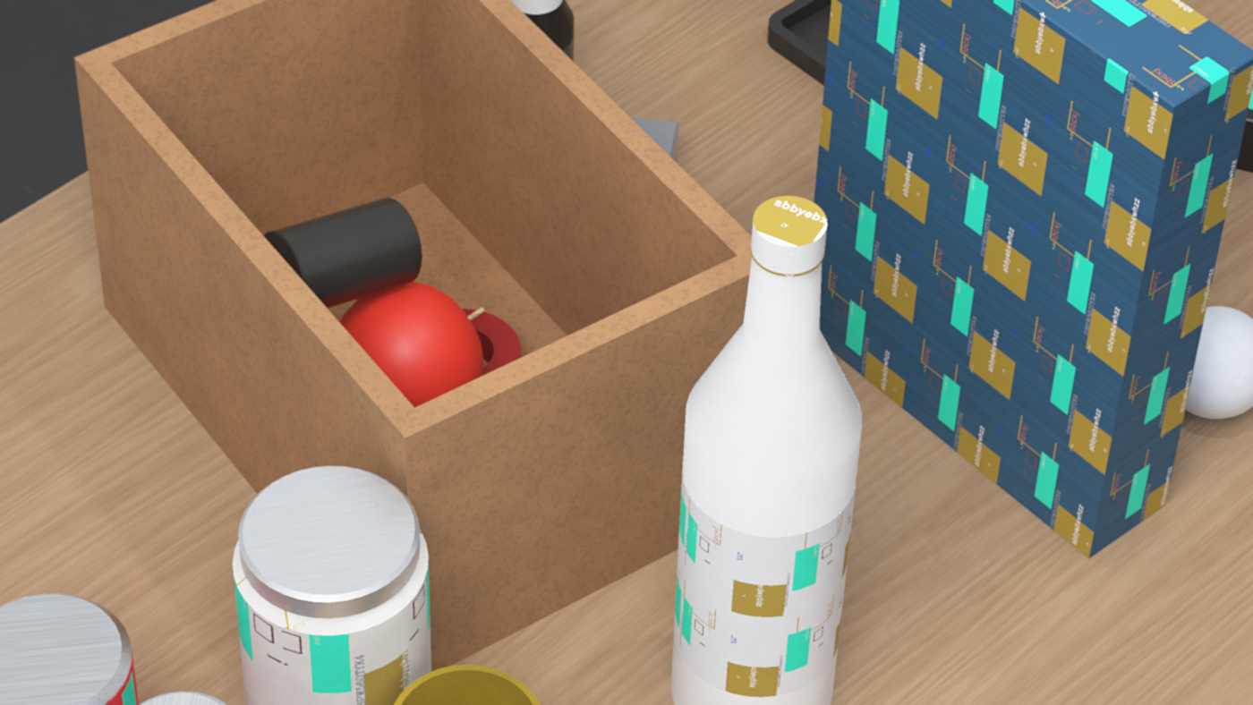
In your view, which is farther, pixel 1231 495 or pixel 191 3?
pixel 191 3

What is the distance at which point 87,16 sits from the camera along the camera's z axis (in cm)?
333.1

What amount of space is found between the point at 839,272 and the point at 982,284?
0.367 feet

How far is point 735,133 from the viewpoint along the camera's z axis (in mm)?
1846

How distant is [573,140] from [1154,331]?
0.980 feet

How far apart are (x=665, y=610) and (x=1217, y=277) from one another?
14.84 inches

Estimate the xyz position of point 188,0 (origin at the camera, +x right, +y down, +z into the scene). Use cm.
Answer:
(-43.8, -35.2, 335.2)

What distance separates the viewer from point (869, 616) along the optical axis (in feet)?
5.272

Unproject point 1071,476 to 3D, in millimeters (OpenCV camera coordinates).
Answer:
(214, 60, 1613)

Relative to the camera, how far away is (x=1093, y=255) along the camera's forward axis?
1518 millimetres

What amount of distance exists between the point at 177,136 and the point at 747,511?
0.408 meters

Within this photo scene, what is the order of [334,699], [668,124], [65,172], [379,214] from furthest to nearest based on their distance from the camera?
[65,172], [668,124], [379,214], [334,699]

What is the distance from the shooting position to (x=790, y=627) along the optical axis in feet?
4.881

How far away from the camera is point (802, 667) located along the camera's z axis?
1.513m

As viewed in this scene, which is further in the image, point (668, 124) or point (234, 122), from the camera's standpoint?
point (668, 124)

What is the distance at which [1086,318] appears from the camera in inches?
60.83

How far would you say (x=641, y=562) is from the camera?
162.1 cm
